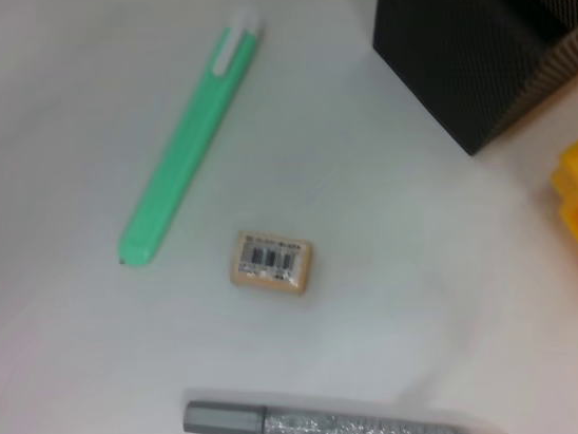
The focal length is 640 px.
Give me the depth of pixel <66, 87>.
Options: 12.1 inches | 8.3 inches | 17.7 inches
12.1 inches
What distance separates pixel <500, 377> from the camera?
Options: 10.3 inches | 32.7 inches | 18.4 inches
10.3 inches
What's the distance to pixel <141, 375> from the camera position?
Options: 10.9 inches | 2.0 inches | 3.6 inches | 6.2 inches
10.9 inches
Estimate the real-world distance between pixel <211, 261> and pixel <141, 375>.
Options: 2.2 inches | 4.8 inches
2.2 inches
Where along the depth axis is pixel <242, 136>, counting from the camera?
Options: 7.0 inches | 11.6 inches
11.6 inches
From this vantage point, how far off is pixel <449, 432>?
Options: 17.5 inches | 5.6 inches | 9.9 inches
9.9 inches
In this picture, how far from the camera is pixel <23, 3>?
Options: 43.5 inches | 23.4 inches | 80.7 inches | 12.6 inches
12.6 inches
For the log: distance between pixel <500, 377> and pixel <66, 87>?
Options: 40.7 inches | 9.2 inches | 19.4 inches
9.2 inches
